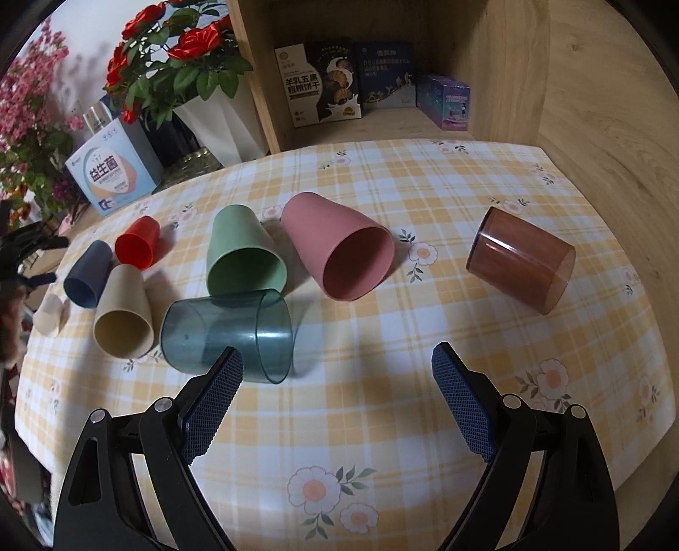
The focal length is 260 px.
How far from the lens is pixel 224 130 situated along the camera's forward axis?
384 mm

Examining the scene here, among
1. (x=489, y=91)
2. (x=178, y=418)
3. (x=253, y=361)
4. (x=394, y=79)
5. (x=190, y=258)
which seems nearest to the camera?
(x=178, y=418)

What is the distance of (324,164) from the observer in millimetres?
383

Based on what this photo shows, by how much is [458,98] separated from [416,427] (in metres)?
0.59

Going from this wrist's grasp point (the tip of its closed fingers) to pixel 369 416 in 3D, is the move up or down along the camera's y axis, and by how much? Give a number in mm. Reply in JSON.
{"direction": "down", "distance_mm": 60}

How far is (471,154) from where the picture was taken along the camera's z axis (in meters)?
0.36

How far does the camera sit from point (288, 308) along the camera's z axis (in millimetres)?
235

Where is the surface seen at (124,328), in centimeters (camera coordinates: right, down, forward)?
(-24.7, 5.5, 23.1)

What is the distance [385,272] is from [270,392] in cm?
14.1

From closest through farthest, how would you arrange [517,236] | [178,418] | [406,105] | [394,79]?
[178,418], [517,236], [394,79], [406,105]

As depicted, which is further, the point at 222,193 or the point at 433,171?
the point at 222,193

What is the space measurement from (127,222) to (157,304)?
0.30m

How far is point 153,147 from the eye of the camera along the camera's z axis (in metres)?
0.51

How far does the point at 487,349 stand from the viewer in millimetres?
184

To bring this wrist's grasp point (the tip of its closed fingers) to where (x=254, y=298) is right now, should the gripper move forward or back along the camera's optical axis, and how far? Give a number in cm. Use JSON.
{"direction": "forward", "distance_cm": 4.0}

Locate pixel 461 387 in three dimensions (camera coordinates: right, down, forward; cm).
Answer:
(4.6, 3.8, 8.1)

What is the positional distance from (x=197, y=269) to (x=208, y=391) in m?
0.25

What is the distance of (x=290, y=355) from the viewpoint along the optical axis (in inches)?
8.09

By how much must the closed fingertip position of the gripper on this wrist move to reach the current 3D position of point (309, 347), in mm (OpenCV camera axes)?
(-22, 17, 81)

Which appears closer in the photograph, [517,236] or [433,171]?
[517,236]

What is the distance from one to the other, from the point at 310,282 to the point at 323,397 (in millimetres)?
109

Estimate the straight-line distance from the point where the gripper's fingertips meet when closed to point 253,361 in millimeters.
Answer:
58

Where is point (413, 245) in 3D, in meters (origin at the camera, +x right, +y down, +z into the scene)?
(0.080, -0.037, 0.259)

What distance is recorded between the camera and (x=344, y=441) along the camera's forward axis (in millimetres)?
162

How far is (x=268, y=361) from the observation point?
0.19m

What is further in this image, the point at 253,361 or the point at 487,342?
the point at 487,342

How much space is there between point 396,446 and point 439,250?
7.34 inches
